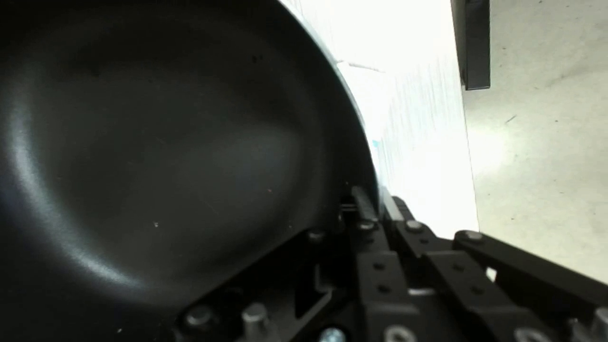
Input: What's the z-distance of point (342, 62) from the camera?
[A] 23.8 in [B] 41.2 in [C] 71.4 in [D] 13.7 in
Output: D
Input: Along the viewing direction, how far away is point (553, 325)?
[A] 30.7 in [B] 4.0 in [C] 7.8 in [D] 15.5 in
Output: B
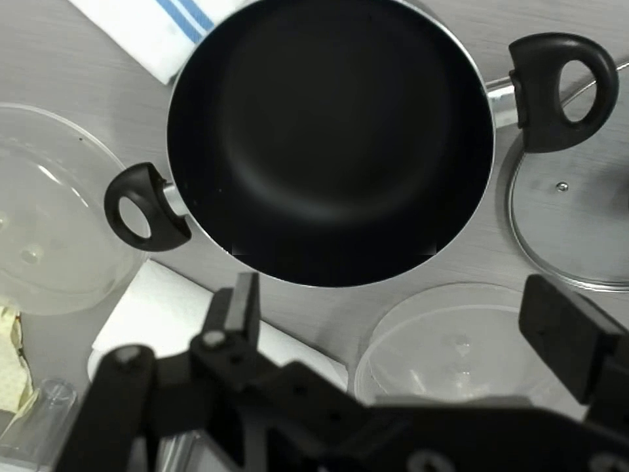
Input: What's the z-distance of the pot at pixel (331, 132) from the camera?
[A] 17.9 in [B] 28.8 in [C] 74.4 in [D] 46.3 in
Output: A
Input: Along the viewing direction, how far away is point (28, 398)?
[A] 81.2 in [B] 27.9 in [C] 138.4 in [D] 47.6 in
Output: B
